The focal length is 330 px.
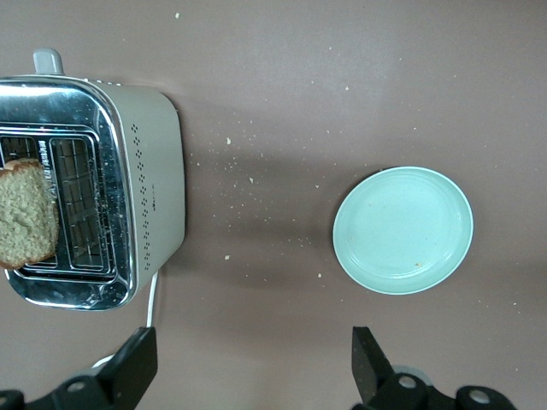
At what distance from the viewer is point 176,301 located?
569mm

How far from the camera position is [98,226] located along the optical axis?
0.338 metres

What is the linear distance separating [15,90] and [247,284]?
0.389m

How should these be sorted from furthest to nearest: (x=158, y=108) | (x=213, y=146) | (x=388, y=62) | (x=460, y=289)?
(x=460, y=289) > (x=213, y=146) > (x=388, y=62) > (x=158, y=108)

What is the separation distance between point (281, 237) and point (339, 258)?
0.094m

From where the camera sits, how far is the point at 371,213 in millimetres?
491

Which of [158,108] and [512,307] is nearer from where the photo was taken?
[158,108]

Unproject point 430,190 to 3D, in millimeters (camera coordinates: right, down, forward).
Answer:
(220, -27, 472)

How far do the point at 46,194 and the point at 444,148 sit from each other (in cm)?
49.4

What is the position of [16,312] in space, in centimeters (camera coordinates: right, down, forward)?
(-47.6, 19.0, 60.3)

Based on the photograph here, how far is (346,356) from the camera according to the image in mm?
575

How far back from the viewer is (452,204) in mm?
472

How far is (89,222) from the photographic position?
14.51 inches

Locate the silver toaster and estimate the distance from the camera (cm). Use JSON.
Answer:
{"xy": [94, 196], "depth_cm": 32.8}

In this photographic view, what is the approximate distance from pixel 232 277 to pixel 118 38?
38.9 centimetres

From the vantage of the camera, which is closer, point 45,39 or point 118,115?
point 118,115

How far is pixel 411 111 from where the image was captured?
0.452 metres

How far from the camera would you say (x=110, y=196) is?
1.070 ft
